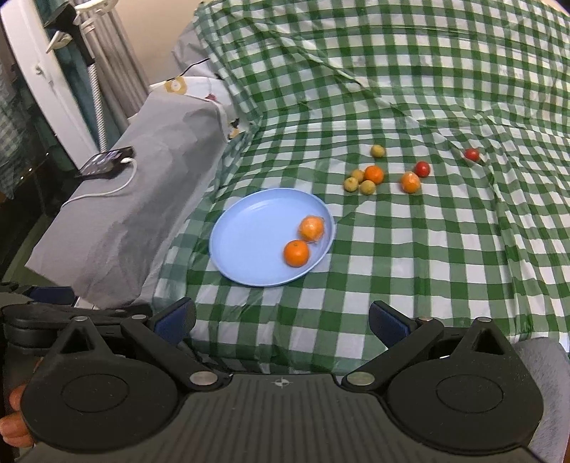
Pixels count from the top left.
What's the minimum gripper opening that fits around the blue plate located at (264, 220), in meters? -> About 0.195 meters
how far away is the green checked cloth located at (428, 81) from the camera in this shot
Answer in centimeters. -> About 53.6 centimeters
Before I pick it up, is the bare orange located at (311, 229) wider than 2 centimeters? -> Yes
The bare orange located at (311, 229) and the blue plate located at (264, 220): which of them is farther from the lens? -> The blue plate
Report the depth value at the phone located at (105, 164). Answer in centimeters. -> About 40.1 centimeters
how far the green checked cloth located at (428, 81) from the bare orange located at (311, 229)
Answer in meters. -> About 0.543 meters
